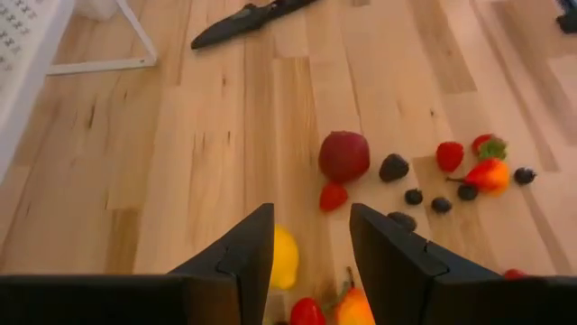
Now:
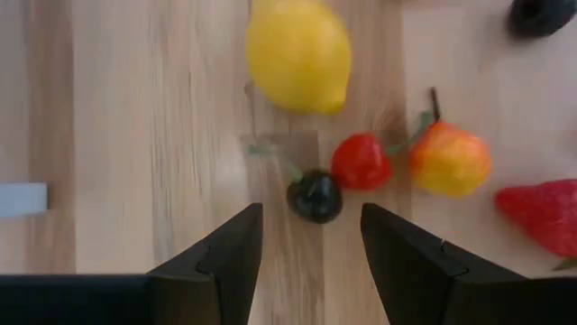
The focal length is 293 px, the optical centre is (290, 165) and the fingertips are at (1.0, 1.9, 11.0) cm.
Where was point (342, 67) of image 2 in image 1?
[292, 263]
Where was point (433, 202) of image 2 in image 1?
out of view
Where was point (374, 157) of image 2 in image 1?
[313, 314]
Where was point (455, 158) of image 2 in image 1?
[354, 315]
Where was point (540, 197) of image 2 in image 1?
out of view
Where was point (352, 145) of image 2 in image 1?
[301, 306]
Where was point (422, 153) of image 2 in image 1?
[338, 311]
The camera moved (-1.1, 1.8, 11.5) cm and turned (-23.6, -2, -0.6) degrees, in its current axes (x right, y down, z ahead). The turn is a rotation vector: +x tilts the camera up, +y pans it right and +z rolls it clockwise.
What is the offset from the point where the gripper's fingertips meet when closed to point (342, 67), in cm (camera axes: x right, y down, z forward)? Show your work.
Match in image 1: (292, 263)
Lens distortion: small
Corrected for the turn = (292, 263) rotated by (23.6, 2, 0.6) degrees = (302, 139)
Shift in y = 139 - 67 = 72 px
Pixels from centre = 139 - 165 = -26 px
Depth = (focal length · move down - pixels from centre · move ahead) / shift = (293 · 1.8 - (-26) · 11.5) / 72 = (527.4 - (-299)) / 72 = 826.4 / 72 = 11.5 cm
Right of the camera = (x - centre x) · depth / focal length = (342 - 290) · 11.5 / 293 = 2.0 cm
Down from the camera = (y - centre y) · depth / focal length = (67 - 165) · 11.5 / 293 = -3.8 cm
From the fingertips = (right, down, depth) - fingertips = (2.0, -3.8, 11.5) - (1.0, 1.9, 11.0) = (1.0, -5.7, 0.5) cm
If I closed now, would that point be between the fingertips? no
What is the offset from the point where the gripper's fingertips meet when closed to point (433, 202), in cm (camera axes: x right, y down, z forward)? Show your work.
Match in image 1: out of view, so can't triangulate
Estimated depth ≈ 13.7 cm
Right of the camera = (x - centre x) · depth / focal length = (433 - 290) · 13.7 / 293 = 6.7 cm
Down from the camera = (y - centre y) · depth / focal length = (202 - 165) · 13.7 / 293 = 1.7 cm
From the fingertips = (right, down, depth) - fingertips = (6.7, 1.7, 13.7) - (1.0, 1.9, 11.0) = (5.7, -0.2, 2.7) cm
If I closed now, would that point be between the fingertips? no
